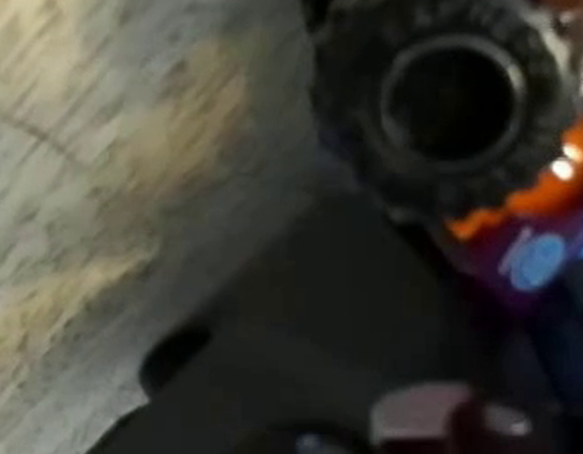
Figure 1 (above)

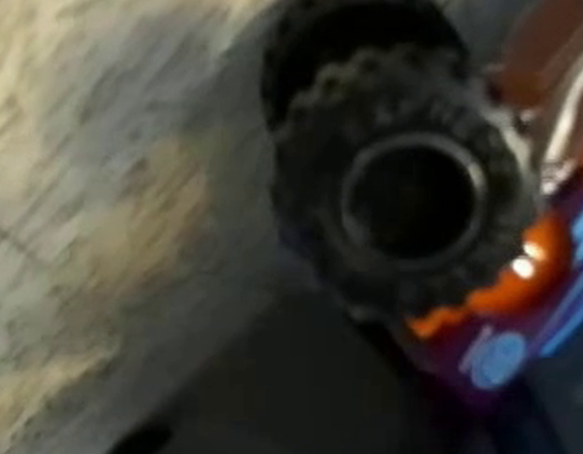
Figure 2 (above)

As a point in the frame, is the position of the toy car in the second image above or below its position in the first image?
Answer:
below
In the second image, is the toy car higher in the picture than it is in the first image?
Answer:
no
